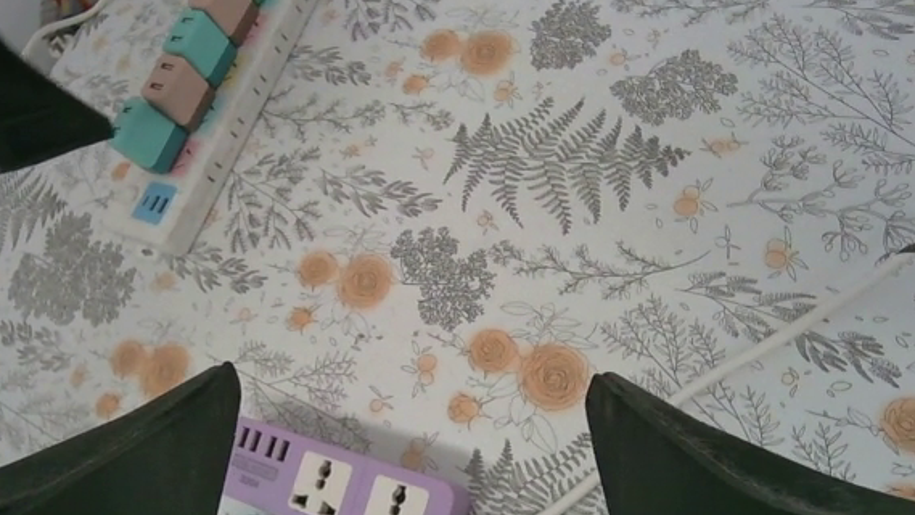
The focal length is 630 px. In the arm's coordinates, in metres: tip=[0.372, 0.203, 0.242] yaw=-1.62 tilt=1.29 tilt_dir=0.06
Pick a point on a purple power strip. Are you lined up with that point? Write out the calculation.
Purple power strip: pixel (354, 496)
Going straight down, the gripper lands at: (565, 490)
Gap right in the picture ≈ -0.114 m
Gap up in the picture ≈ -0.002 m
Picture right, in the arm's axes = (cos(yaw), sin(yaw)) = (cos(-1.62), sin(-1.62)) = (-0.049, -0.999)
Picture up, in the arm's axes = (-sin(yaw), cos(yaw)) = (0.999, -0.049)
Move = gap right × picture right + gap up × picture up = -0.114 × (-0.049, -0.999) + (-0.002) × (0.999, -0.049) = (0.004, 0.114) m
Target = tip + move = (0.372, 0.203) + (0.004, 0.114) = (0.376, 0.317) m
Length of the move = √(0.004² + 0.114²) = 0.114 m
Lined up (within 0.02 m)? 0.114 ≥ 0.02, so no
